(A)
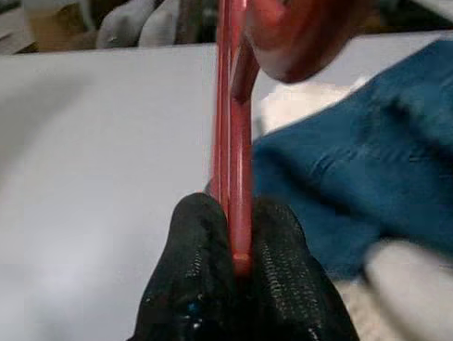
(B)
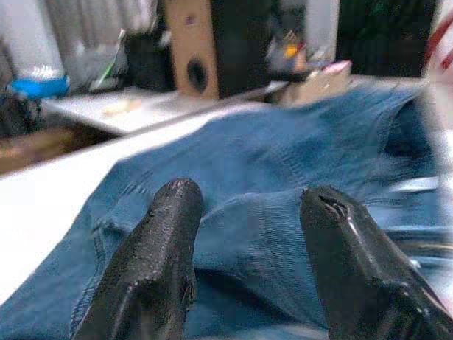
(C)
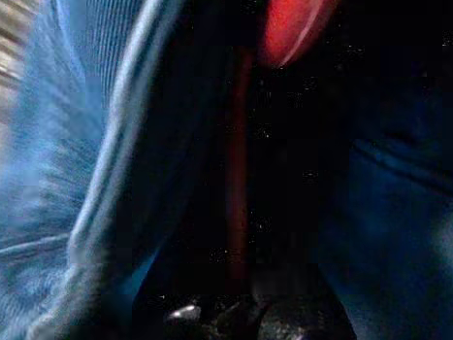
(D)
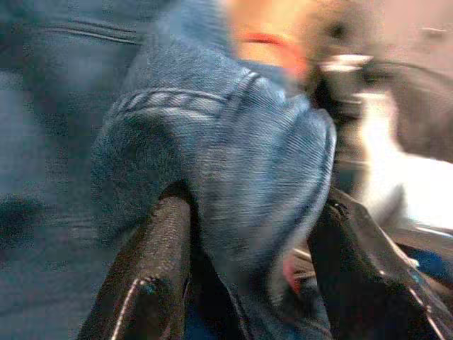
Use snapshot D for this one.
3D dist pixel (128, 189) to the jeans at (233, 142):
5.1 centimeters
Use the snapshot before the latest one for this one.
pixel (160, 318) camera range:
5.8 centimeters
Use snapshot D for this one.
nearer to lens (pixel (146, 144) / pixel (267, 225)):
pixel (267, 225)
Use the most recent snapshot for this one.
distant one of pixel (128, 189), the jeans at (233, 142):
pixel (128, 189)
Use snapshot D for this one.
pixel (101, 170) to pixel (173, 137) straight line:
4.2 centimeters
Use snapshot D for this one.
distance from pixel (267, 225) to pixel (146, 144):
4.9 centimeters
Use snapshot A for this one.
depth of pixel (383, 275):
18.9 centimeters
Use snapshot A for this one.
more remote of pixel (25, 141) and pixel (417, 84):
pixel (25, 141)
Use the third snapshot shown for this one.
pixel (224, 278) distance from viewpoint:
6.4 centimeters
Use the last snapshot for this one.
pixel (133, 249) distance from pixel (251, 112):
4.8 centimeters
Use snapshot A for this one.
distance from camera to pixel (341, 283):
19.8 centimeters
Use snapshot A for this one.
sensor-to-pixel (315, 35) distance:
5.8 centimeters
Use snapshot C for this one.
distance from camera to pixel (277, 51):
5.8 centimeters
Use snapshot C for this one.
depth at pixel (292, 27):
5.7 centimeters
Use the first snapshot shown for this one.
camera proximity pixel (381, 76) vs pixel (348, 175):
pixel (348, 175)
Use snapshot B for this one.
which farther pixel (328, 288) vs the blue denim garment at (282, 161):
the blue denim garment at (282, 161)
